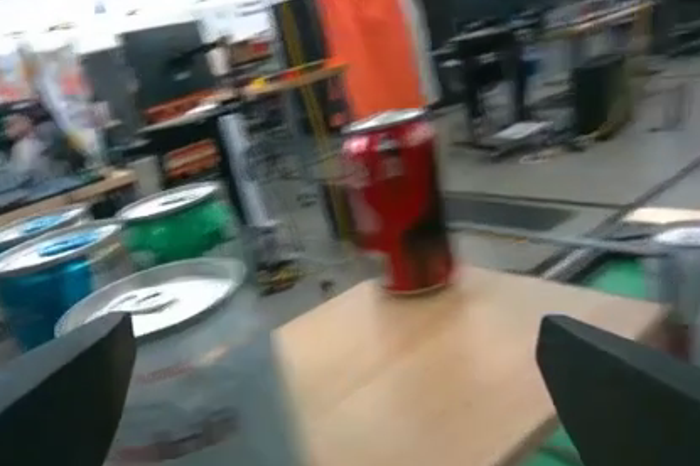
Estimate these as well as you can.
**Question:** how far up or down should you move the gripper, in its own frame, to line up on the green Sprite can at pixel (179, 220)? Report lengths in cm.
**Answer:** down 2.9cm

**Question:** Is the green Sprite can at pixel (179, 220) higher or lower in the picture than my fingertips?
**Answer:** higher

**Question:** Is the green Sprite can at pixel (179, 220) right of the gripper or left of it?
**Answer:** left

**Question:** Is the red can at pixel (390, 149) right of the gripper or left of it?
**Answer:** right

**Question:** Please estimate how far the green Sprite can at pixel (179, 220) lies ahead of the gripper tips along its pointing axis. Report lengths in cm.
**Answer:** 16.7cm

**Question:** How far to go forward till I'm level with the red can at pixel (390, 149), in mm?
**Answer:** 252mm

